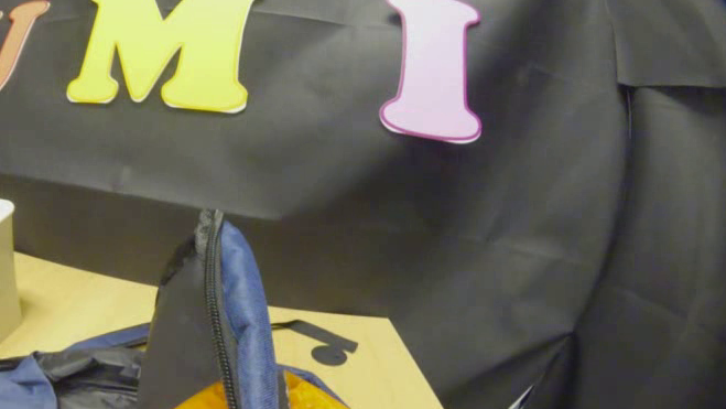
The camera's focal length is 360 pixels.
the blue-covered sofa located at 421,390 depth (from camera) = Blue-covered sofa not visible.
wooden table pixel = 66,310
Distance (the spot at 155,279, the spot at 316,248) = 285 millimeters.
3D distance between the spot at 370,405 and the spot at 441,159 = 403 millimeters.
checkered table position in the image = No checkered table in view.
